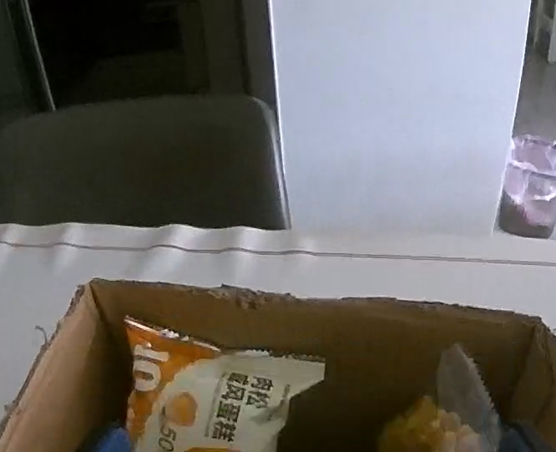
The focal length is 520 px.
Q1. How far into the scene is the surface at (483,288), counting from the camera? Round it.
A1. 43cm

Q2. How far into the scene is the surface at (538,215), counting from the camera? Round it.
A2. 150cm

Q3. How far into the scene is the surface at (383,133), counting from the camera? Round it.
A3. 127cm

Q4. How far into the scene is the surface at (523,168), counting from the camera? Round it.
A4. 146cm

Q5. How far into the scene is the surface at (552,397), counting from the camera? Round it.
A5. 19cm

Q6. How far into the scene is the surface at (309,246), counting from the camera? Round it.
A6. 50cm

